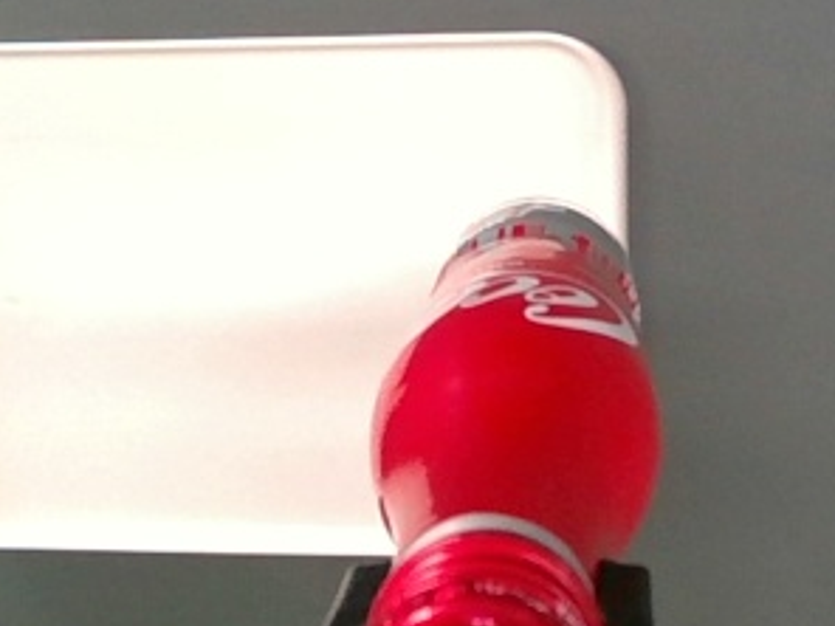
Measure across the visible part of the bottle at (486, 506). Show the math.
True size ≈ 4.2 cm
Endpoints: (382, 499), (641, 518)
Size in the image = √((641 − 382)² + (518 − 499)²) = 260 px
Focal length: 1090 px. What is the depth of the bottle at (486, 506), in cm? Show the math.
Depth = focal length × true size / size in the image = 1090 × 4.2 / 260 = 17.6 cm
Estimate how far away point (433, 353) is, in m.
0.186
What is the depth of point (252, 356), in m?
0.550
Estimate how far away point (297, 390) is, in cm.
55.3
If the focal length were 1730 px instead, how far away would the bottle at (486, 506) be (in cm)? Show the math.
Depth = focal length × true size / size in the image = 1730 × 4.2 / 260 = 27.9 cm
